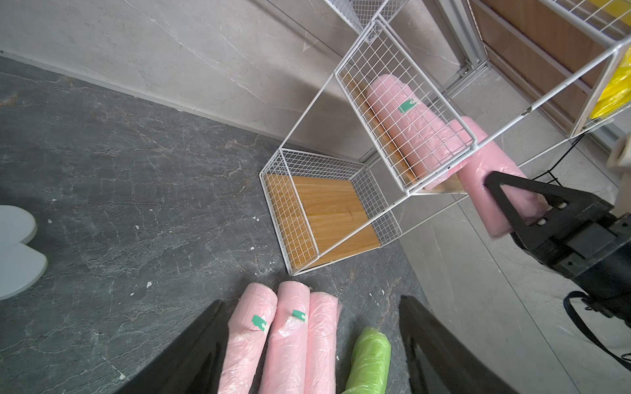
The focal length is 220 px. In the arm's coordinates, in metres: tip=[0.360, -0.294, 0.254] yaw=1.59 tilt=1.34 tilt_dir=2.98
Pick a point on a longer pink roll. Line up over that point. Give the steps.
Longer pink roll: pixel (323, 304)
Spot straight below the gripper: (176, 384)
Gap right in the image ≈ 0.154 m
Gap up in the image ≈ 0.092 m
Image right, in the arm's axes = (cos(yaw), sin(yaw)) = (cos(1.59), sin(1.59)) = (-0.019, 1.000)
Image up, in the arm's axes = (-sin(yaw), cos(yaw)) = (-1.000, -0.019)
Move = gap right × image right + gap up × image up = 0.154 × (-0.019, 1.000) + 0.092 × (-1.000, -0.019) = (-0.095, 0.152) m
Target = tip + move = (0.360, -0.294) + (-0.095, 0.152) = (0.265, -0.142) m
Length of the move = √((-0.095)² + 0.152²) = 0.179 m
Lined up to begin with (within 0.02 m)? 0.179 ≥ 0.02, so no
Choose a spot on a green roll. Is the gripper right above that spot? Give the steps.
Green roll: pixel (366, 381)
Spot straight below the gripper: (176, 384)
Gap right in the image ≈ 0.233 m
Gap up in the image ≈ 0.016 m
Image right, in the arm's axes = (cos(yaw), sin(yaw)) = (cos(1.59), sin(1.59)) = (-0.019, 1.000)
Image up, in the arm's axes = (-sin(yaw), cos(yaw)) = (-1.000, -0.019)
Move = gap right × image right + gap up × image up = 0.233 × (-0.019, 1.000) + 0.016 × (-1.000, -0.019) = (-0.020, 0.233) m
Target = tip + move = (0.360, -0.294) + (-0.020, 0.233) = (0.340, -0.061) m
Length of the move = √((-0.020)² + 0.233²) = 0.234 m
Lined up (within 0.02 m)? 0.234 ≥ 0.02, so no
